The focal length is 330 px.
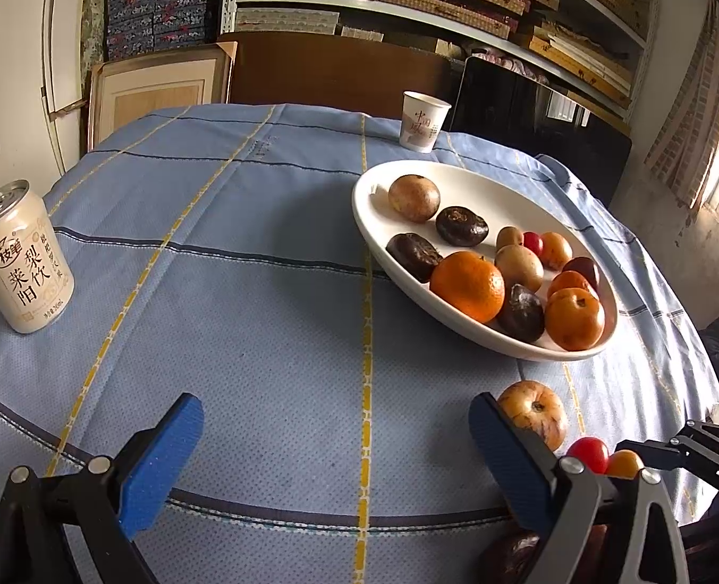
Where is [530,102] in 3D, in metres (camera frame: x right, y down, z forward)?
(0.694, -0.758, 1.022)

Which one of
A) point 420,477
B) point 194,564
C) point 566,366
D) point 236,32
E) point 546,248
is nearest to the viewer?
point 194,564

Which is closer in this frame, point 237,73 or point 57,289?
point 57,289

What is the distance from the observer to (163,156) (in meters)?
0.322

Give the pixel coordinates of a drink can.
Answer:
(19, 259)

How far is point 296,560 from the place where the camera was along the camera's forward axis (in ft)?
0.334

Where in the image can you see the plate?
[372,222]

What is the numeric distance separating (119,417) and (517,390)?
212 mm

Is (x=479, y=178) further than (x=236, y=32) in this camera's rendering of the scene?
No

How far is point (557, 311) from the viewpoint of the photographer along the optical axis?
7.18 inches

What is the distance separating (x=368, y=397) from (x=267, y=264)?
11.6cm

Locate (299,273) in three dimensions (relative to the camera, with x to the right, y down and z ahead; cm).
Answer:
(-4.1, -1.3, 22.3)

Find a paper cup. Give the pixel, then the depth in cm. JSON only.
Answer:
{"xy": [423, 121], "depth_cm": 42.4}

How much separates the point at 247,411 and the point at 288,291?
0.284 feet

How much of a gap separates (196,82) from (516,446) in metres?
1.350

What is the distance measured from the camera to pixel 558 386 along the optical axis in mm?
198

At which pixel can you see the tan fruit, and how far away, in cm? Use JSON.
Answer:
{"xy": [534, 419], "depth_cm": 14.0}

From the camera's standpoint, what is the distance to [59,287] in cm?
14.7

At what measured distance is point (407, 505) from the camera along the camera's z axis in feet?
0.426

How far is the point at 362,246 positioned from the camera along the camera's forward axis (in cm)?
25.9

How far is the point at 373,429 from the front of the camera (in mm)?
156
